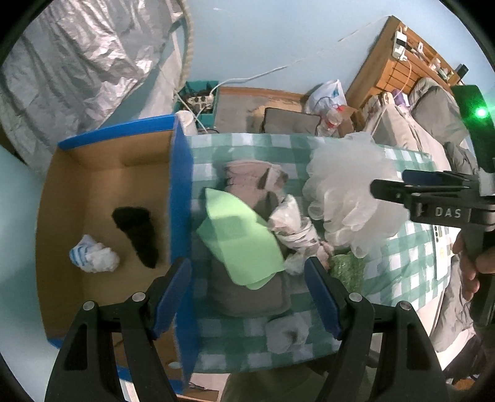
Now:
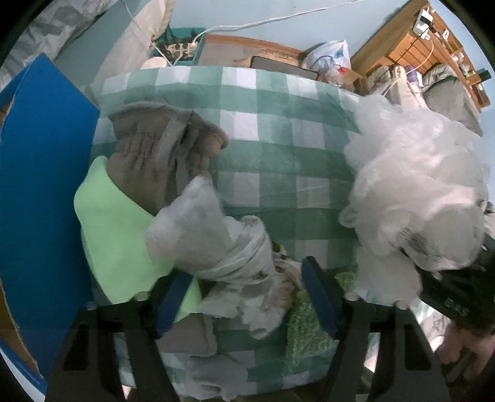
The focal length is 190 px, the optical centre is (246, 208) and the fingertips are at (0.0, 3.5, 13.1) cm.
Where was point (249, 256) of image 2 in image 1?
[310, 228]
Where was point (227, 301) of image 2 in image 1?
[297, 260]
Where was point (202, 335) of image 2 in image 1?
[281, 290]
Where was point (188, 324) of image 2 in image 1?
[274, 282]
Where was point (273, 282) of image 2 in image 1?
[318, 248]
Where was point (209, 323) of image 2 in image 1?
[286, 280]
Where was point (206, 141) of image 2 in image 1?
[280, 179]
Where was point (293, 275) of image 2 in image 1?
[327, 248]
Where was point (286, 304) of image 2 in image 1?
[326, 266]
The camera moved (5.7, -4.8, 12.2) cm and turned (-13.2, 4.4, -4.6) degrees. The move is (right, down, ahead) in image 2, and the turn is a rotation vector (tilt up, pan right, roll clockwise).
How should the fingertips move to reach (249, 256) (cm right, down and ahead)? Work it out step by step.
Match in image 1: (310, 228)
Lens distortion: small
Corrected for the turn = (310, 228) rotated by (13.2, -4.4, 4.6) degrees = (294, 188)
Parallax in y = 188 - 256 = -68 px
Pixels from centre = 188 - 208 = -20 px
Depth = (focal length × move down - pixels from centre × move ahead) / parallax = (190 × (-4.8) - (-20) × 12.2) / (-68) = (-912 - (-244)) / (-68) = -668 / (-68) = 9.8 cm
Right of the camera = (x - centre x) × depth / focal length = (249 - 246) × 9.8 / 190 = 0.2 cm
Down from the camera = (y - centre y) × depth / focal length = (256 - 208) × 9.8 / 190 = 2.5 cm
From the fingertips = (right, down, depth) - fingertips = (0.2, 2.5, 9.8) - (0.0, 3.5, 13.1) = (0.2, -1.0, -3.3) cm
Is that point where the fingertips would close? maybe
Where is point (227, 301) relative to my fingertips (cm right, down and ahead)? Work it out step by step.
Match in image 1: (297, 260)
Lens distortion: small
Corrected for the turn = (297, 260) rotated by (13.2, -4.4, 4.6) degrees = (278, 218)
Parallax in y = 218 - 301 = -83 px
Pixels from centre = 218 - 208 = 10 px
Depth = (focal length × move down - pixels from centre × move ahead) / parallax = (190 × (-4.8) - 10 × 12.2) / (-83) = (-912 - 122) / (-83) = -1034 / (-83) = 12.5 cm
Right of the camera ≈ -1.3 cm
Down from the camera ≈ 6.7 cm
From the fingertips = (right, down, depth) - fingertips = (-1.3, 6.7, 12.5) - (0.0, 3.5, 13.1) = (-1.3, 3.2, -0.6) cm
Is that point where the fingertips would close? no
